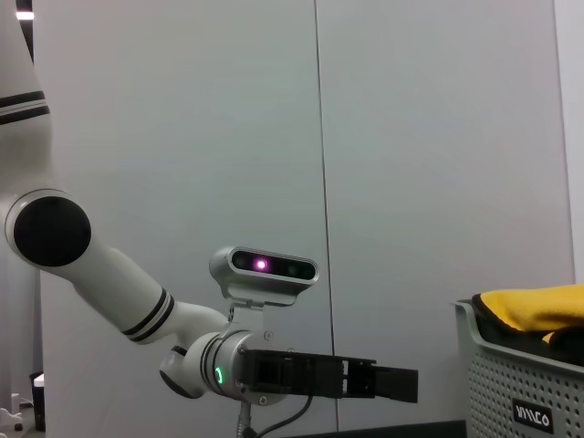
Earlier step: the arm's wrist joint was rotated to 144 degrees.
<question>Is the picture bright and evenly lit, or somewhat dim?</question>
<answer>The picture is somewhat dim, with soft, flat light across the scene.</answer>
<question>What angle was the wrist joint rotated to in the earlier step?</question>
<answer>The wrist joint was rotated to 144 degrees.</answer>
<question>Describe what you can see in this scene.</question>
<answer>A white robot arm with black bands reaches in from the left, carrying a camera and a black gripper. On the right is a grey perforated basket with yellow and black fabric-like material at the top. Plain pale panels fill most of the background.</answer>
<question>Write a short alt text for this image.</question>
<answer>A white robot arm with a mounted camera and black gripper beside a grey basket.</answer>
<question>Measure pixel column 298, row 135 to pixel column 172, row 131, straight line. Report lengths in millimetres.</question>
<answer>182</answer>
